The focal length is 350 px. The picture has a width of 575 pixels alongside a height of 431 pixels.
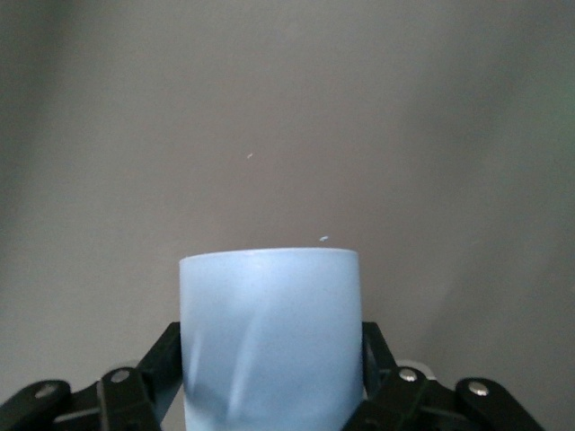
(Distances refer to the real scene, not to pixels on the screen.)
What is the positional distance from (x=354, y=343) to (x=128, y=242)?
47.9 cm

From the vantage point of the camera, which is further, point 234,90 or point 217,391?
point 234,90

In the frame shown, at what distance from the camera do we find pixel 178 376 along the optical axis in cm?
14.0

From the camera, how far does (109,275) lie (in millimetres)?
533

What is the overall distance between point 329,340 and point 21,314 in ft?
2.070

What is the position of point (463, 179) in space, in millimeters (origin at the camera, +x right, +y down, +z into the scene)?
(243, -53, 486)

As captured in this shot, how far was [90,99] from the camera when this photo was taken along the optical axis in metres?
0.486

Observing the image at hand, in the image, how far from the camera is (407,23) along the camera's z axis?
45.3cm

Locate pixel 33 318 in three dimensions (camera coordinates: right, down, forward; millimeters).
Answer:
(-410, 163, 551)

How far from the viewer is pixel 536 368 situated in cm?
53.4

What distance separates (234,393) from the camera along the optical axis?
11.0cm

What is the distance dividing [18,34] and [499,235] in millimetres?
730

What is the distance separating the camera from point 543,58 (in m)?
0.455

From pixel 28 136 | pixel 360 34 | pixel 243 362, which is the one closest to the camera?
pixel 243 362

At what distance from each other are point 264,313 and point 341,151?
1.327 feet

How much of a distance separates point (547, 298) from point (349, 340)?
538mm

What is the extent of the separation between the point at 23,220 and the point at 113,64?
0.273 m

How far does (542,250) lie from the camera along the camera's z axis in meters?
0.500

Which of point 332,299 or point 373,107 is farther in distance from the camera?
point 373,107

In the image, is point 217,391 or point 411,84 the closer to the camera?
point 217,391

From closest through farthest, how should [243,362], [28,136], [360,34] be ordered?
[243,362]
[360,34]
[28,136]

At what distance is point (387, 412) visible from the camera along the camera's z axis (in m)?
0.086

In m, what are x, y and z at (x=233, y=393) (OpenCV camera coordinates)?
(-0.018, 0.056, 0.110)
